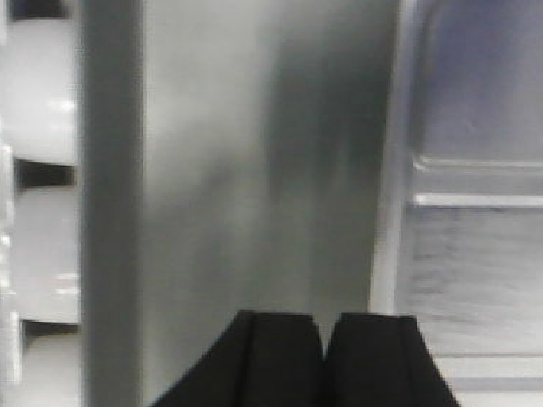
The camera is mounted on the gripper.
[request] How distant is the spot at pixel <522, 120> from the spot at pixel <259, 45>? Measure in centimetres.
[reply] 6.3
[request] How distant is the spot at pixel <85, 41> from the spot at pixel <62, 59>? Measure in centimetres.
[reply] 1.1
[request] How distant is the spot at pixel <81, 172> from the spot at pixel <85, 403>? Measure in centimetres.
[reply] 5.4
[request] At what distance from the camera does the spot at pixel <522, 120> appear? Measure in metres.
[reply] 0.163
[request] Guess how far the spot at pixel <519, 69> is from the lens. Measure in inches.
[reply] 6.3
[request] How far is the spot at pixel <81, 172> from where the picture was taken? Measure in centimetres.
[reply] 15.7
